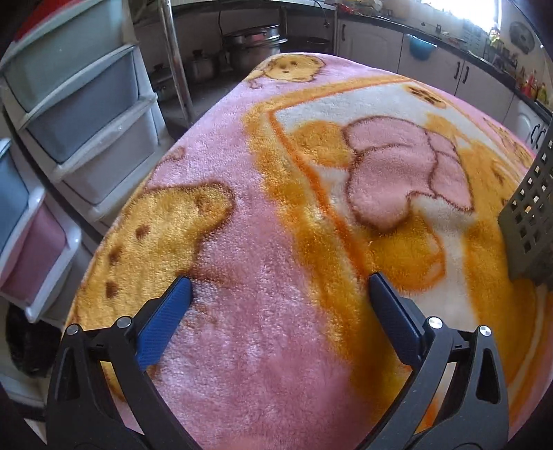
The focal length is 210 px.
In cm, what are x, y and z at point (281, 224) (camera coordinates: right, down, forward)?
(0.3, 0.2, 12.6)

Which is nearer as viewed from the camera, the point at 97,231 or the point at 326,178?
the point at 326,178

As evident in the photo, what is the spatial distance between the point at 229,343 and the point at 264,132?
168 millimetres

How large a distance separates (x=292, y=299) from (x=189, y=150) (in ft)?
0.504

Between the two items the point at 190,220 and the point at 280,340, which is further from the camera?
the point at 190,220

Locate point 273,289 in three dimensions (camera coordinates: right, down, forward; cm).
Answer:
(-0.1, 3.5, 10.4)

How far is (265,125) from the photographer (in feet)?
0.626

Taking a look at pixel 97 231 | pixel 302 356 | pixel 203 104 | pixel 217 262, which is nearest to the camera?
pixel 302 356

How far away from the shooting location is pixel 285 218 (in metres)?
0.128

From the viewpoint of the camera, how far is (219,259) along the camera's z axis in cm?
11.5

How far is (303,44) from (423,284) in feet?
4.136

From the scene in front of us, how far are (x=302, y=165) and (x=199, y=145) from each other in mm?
97

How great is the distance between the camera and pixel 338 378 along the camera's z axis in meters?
0.076

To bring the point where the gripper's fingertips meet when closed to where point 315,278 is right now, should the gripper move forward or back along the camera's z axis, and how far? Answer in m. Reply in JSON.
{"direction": "back", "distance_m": 0.024}

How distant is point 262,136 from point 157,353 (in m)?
0.176

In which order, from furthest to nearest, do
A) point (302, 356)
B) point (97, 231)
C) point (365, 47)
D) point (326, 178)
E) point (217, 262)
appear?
point (365, 47)
point (97, 231)
point (326, 178)
point (217, 262)
point (302, 356)

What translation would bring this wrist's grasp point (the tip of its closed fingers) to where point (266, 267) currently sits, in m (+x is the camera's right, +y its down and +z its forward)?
(-0.005, -0.010, -0.019)

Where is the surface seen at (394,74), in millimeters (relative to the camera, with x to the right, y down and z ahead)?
(263, -322, 334)

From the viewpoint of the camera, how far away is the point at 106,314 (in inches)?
3.68

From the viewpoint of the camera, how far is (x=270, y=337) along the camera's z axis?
0.296 ft

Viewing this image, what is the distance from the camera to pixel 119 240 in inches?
4.92

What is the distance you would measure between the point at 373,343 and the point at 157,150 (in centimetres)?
64.2

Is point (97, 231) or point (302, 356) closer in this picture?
point (302, 356)

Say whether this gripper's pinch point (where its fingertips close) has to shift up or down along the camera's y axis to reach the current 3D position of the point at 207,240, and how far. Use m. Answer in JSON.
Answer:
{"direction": "up", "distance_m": 0.023}

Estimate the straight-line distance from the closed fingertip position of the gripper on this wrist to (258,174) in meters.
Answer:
0.072

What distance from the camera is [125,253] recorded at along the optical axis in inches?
4.67

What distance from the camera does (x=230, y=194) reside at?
5.58 inches
